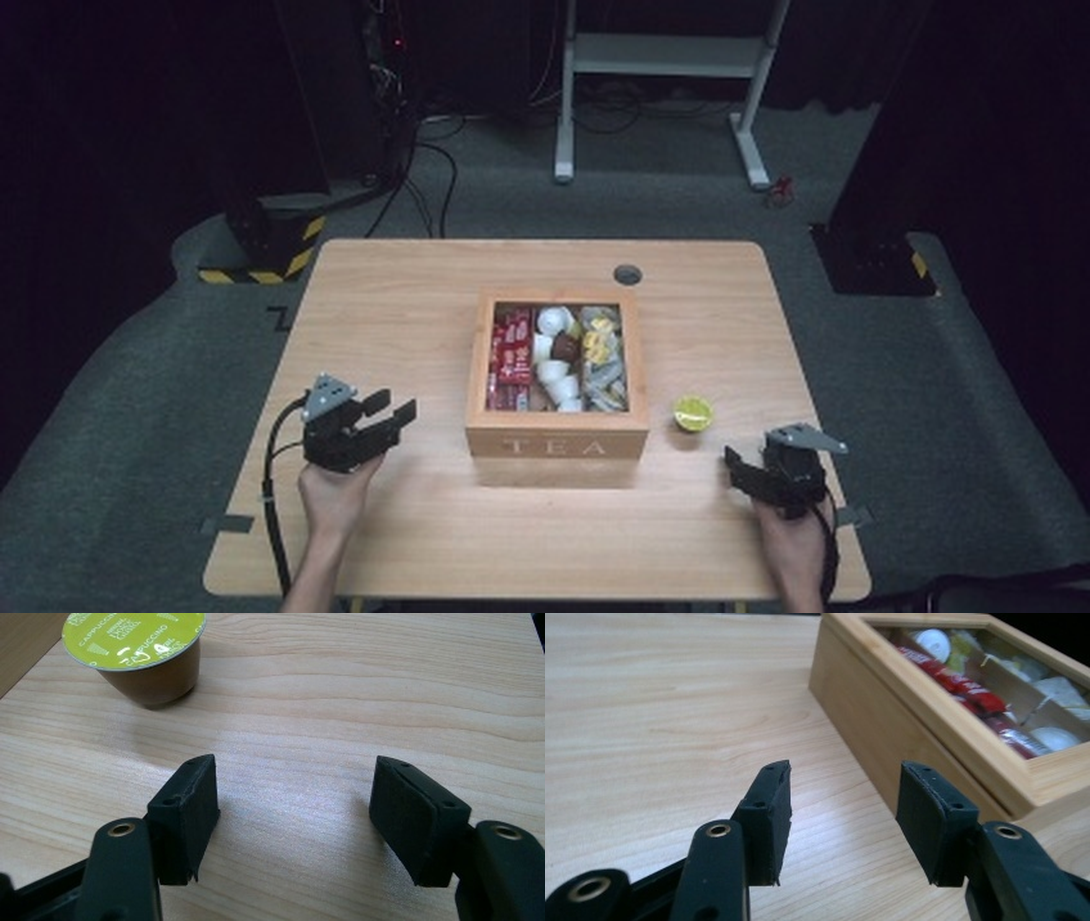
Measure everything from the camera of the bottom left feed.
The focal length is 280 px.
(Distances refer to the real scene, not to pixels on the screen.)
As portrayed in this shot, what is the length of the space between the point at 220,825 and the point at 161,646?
6.8 centimetres

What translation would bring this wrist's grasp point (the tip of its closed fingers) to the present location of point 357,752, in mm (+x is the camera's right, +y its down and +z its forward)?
(28, -13, 7)

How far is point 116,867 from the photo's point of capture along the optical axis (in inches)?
1.89

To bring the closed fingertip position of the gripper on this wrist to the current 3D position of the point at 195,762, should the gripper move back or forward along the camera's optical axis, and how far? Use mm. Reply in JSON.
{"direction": "back", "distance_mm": 30}

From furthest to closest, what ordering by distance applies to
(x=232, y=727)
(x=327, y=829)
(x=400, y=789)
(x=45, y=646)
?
(x=45, y=646) → (x=232, y=727) → (x=327, y=829) → (x=400, y=789)

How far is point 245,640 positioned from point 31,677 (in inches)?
4.36

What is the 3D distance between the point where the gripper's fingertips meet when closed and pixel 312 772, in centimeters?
0.9

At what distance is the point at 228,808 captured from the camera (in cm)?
10.7

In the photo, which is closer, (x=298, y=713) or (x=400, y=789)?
(x=400, y=789)

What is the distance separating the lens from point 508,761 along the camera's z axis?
0.118 metres

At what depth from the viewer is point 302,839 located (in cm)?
10.2

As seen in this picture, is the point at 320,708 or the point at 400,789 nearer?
the point at 400,789

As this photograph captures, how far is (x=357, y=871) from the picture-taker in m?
0.096

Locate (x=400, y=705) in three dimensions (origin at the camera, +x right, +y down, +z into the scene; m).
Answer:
(0.061, -0.029, 0.133)

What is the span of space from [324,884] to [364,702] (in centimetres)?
8.5

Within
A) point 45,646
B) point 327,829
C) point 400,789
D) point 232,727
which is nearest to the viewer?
point 400,789

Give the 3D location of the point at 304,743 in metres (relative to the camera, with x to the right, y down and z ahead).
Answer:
(0.014, -0.010, 0.122)

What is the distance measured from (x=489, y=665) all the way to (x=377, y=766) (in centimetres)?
11.4

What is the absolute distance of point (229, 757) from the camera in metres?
0.118

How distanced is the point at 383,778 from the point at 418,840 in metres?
0.022

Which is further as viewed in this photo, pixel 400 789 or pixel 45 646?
pixel 45 646

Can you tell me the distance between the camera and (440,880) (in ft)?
0.220

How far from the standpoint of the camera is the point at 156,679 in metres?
0.105

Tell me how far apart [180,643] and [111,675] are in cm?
2.8

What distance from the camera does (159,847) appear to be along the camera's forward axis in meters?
0.062

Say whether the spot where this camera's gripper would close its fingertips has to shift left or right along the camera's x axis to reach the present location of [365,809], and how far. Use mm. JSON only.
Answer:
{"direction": "right", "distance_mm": 27}

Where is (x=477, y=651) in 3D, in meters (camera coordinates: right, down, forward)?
(0.113, -0.064, 0.152)
